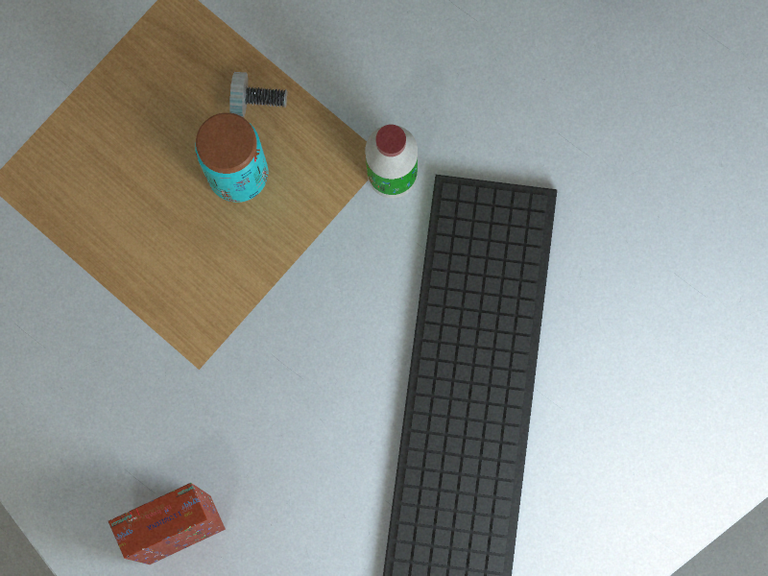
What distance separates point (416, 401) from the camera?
6.177 ft

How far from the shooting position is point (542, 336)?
191.0cm

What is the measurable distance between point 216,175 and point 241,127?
0.181 feet

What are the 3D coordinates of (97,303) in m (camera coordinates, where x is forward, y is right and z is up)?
(1.924, -0.303, -0.017)

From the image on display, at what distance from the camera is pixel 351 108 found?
195.9cm

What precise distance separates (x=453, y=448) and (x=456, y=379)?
7.2 centimetres

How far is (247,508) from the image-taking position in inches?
74.10

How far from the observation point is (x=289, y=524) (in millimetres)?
1878

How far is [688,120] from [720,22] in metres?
0.116

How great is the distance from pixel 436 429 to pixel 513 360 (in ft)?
0.352

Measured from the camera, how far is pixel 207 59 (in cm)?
197.2

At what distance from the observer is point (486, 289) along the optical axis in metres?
1.903

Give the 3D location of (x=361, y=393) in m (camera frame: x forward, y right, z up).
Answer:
(1.902, -0.024, -0.110)

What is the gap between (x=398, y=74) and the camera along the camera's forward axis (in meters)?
1.965
